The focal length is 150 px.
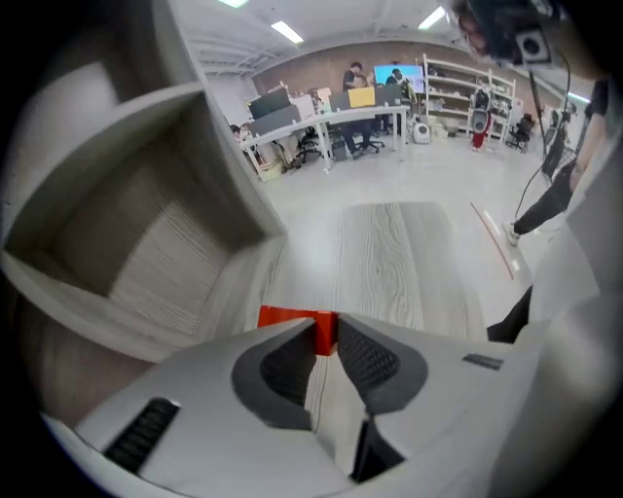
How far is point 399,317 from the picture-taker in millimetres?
164

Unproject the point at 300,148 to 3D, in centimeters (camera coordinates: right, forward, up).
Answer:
(-34.4, 245.7, 184.5)

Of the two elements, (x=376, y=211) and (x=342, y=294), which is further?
(x=376, y=211)

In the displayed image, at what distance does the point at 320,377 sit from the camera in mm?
140

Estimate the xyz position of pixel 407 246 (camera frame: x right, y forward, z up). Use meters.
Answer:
(0.148, 0.224, -0.001)

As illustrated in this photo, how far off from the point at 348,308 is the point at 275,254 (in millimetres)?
165

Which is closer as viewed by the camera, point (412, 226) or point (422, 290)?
point (422, 290)

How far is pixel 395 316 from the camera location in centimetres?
16.6

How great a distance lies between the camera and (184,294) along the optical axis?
199 millimetres

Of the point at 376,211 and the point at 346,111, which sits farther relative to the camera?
the point at 346,111

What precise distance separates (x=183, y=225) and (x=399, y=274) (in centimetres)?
36.3

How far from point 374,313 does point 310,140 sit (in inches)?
124.59

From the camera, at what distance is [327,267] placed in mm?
234

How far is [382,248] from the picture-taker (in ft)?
0.764

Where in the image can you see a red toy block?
[290, 317]

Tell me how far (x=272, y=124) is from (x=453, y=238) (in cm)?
240.1

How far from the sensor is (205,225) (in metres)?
0.244

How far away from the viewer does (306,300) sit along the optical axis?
20.7 cm
